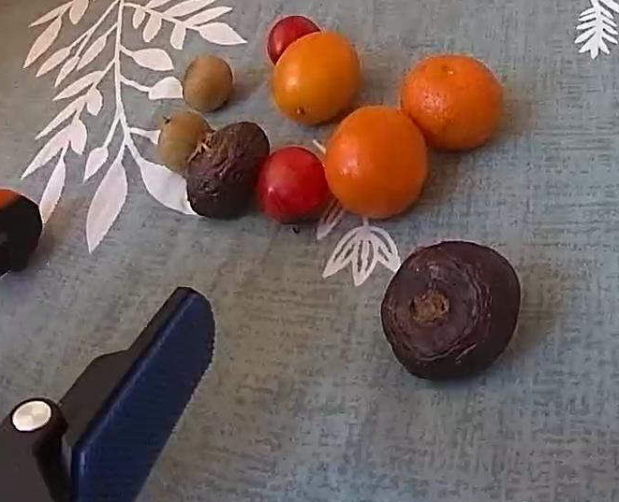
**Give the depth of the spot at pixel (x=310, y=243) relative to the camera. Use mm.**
approx. 210 millimetres

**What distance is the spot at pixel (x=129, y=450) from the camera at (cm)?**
approx. 8.6 centimetres

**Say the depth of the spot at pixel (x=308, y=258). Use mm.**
approx. 207 millimetres

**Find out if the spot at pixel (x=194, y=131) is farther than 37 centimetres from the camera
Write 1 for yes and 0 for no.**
0

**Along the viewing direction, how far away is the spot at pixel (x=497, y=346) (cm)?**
approx. 15.1 centimetres

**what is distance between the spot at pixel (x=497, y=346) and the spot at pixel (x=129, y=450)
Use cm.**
approx. 10.3 centimetres

